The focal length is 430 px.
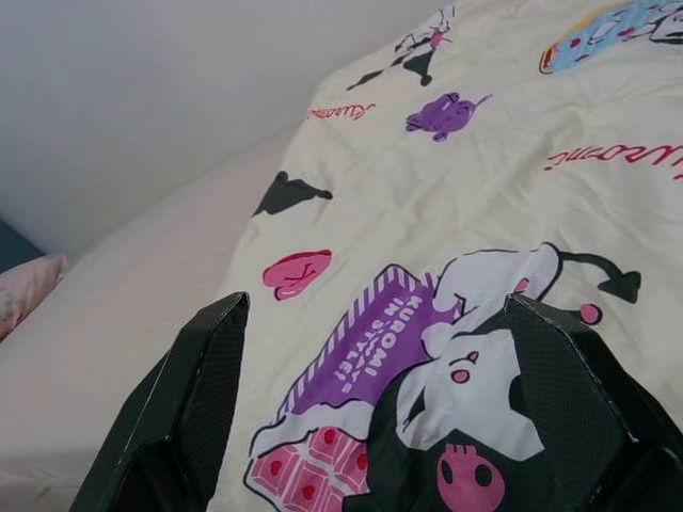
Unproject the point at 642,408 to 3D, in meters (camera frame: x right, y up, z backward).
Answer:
(0.050, -0.026, -0.071)

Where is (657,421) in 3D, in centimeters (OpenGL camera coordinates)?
(5.1, -2.7, -6.9)

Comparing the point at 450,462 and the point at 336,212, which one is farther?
the point at 336,212

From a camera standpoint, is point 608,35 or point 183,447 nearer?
point 183,447

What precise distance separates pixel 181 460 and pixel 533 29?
745 mm

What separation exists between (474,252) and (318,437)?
0.164 m

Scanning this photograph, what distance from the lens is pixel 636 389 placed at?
7.4 cm

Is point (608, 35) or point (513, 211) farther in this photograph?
point (608, 35)

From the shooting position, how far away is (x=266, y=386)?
0.345m

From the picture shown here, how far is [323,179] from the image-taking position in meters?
0.592

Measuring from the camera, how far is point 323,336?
34.0 cm

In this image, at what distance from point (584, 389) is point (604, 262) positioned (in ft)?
0.618

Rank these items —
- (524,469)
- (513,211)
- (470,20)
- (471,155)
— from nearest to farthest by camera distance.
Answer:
1. (524,469)
2. (513,211)
3. (471,155)
4. (470,20)

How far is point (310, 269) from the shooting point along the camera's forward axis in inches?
16.56

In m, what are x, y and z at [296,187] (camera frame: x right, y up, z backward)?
(-0.060, 0.090, -0.607)

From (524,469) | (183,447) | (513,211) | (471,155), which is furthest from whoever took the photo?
(471,155)

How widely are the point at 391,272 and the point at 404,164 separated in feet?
0.715

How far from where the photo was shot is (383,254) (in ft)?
1.196

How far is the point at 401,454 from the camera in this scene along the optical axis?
0.824ft

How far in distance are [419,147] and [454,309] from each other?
31.3cm

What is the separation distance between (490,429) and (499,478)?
0.92 inches

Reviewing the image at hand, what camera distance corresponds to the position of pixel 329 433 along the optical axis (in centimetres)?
28.6

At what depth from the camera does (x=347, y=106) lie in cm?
79.0
